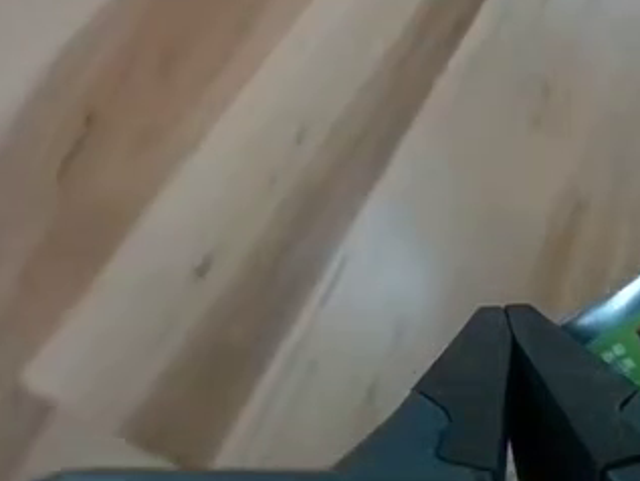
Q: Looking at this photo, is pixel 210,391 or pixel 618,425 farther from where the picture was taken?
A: pixel 210,391
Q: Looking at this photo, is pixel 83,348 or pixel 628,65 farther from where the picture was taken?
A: pixel 628,65
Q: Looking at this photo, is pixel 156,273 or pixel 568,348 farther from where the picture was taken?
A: pixel 156,273
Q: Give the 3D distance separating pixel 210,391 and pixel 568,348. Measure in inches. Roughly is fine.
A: 4 in
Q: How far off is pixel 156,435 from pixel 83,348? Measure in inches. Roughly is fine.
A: 1 in
